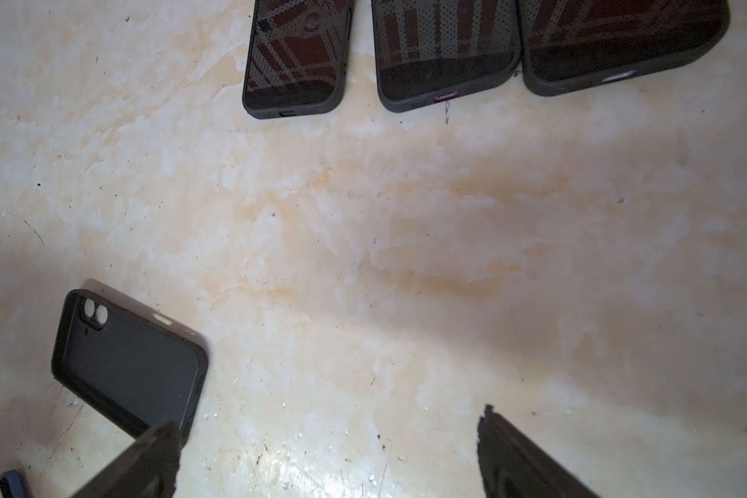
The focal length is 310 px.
- Check whether the black phone case near x=96, y=348 lies right of the TCP.
- no
- Check whether the slim phone near x=592, y=42 lies right of the TCP.
- yes
- Along the tool's pointing axis, how far past the tip is the black phone case near x=96, y=348 (centimetres)? Reply in plain English.
- 13.8 centimetres from the fingertips.
- How far forward until the jaws are level with the slim phone near x=592, y=42 (centimetres)? Reply in plain English.
- Roughly 11.1 centimetres ahead of the tips.
- Up or down in the image to point at the slim phone near x=592, y=42? Reply in plain English.
- Shift up.
